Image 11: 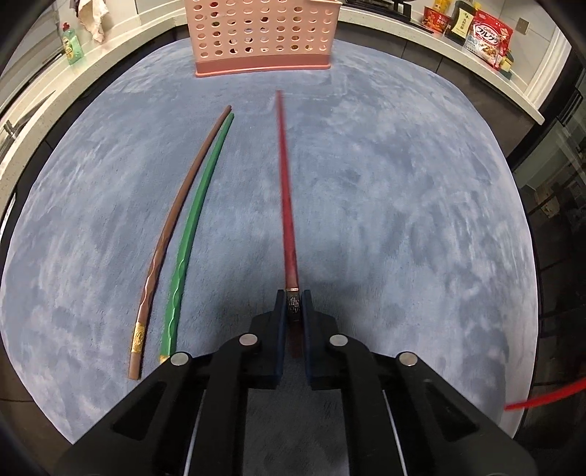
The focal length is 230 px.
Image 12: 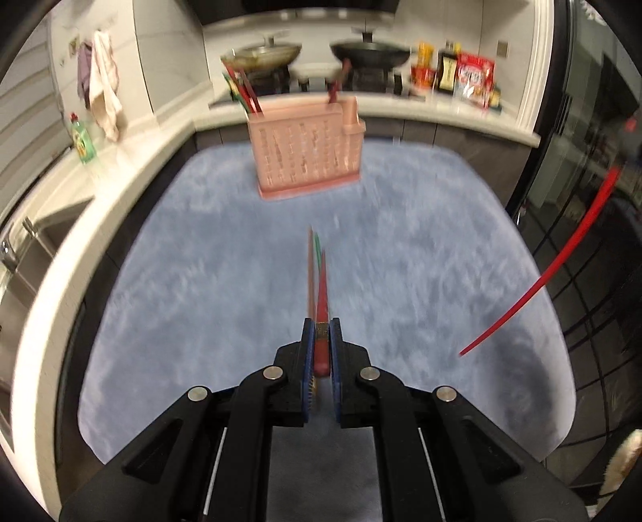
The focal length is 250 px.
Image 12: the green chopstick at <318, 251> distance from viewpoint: 32 centimeters.
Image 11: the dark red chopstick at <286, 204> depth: 15 centimeters.
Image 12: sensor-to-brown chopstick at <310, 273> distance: 30 centimeters.
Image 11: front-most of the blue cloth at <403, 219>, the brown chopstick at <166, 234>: The brown chopstick.
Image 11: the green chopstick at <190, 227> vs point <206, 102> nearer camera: The green chopstick at <190, 227>.
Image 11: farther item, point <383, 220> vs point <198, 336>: Point <383, 220>.
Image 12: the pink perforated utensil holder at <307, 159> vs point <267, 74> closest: The pink perforated utensil holder at <307, 159>.
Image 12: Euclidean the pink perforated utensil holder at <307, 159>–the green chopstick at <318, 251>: 15 centimeters.
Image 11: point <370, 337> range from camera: 12 centimeters.
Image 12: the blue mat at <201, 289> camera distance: 29 centimeters.
